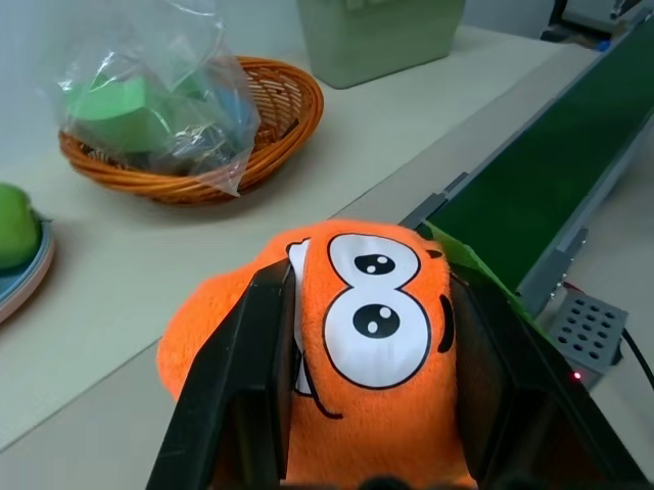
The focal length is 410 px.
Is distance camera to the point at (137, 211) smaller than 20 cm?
no
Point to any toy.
(373, 336)
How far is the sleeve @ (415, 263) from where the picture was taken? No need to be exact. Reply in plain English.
No sleeve in view, so I can't say.
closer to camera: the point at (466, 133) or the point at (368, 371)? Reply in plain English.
Between the point at (466, 133) and the point at (368, 371), the one that comes first in depth is the point at (368, 371).
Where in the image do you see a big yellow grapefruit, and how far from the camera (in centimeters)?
I can't spot any big yellow grapefruit.
